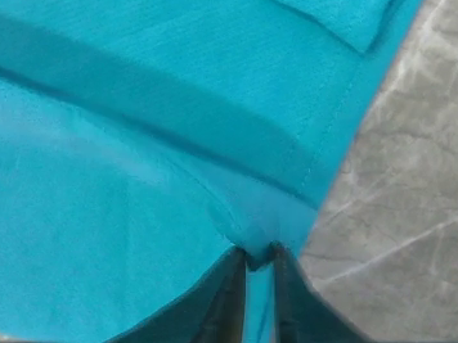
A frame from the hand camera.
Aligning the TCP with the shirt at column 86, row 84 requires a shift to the left.
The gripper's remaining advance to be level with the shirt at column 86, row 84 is 5 centimeters.
